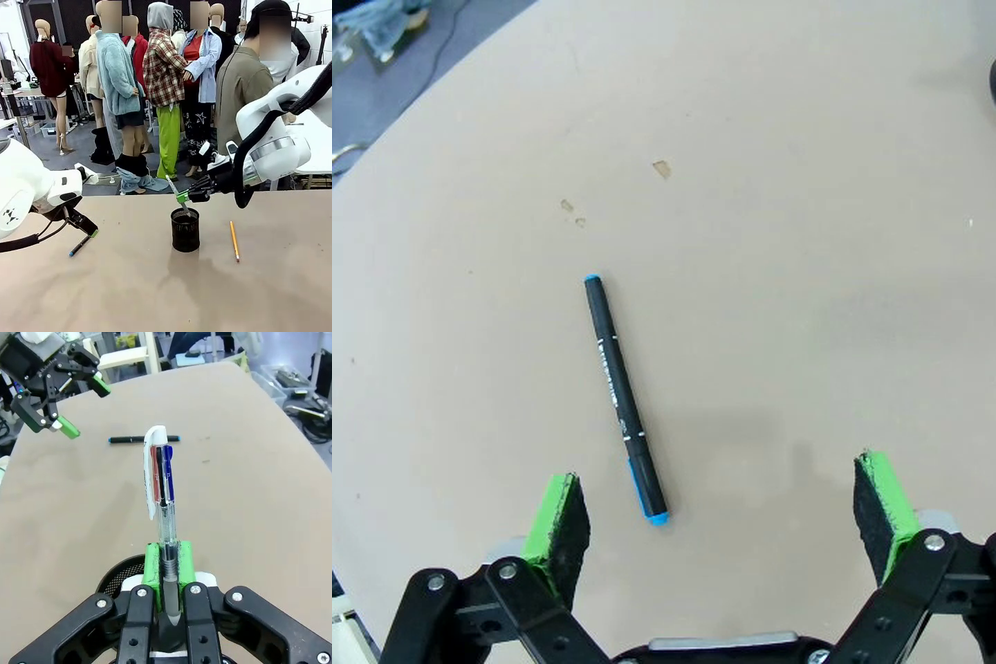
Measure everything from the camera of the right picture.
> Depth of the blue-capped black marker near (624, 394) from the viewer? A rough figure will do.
Approximately 0.25 m.
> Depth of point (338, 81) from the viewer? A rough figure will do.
Approximately 1.55 m.
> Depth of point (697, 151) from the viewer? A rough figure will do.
Approximately 0.26 m.
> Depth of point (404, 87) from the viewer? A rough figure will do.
Approximately 1.43 m.
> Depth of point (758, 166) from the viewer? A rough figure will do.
Approximately 0.25 m.
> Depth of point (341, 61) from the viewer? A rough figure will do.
Approximately 1.57 m.
